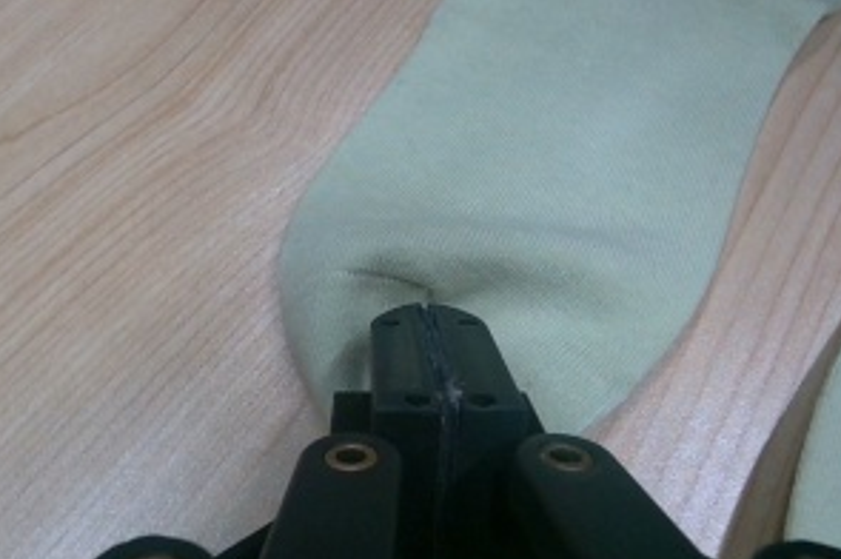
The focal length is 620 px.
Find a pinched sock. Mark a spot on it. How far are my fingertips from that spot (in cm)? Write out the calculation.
Where the fingertips would meet: pixel (417, 380), depth ~ 11.4 cm
Pinched sock: pixel (523, 195), depth ~ 12.8 cm
Ahead = object depth - fingertip depth = 12.8 - 11.4 = 1.4 cm
Right of the fingertips ~ 2.3 cm
Down from the fingertips ~ -3.7 cm
Straight-line distance = sqrt(ahead**2 + right**2 + down**2) = sqrt(1.4**2 + 2.3**2 + (-3.7)**2) = 4.6 cm
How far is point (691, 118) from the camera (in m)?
0.137
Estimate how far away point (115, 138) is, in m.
0.140
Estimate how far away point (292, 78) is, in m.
0.145
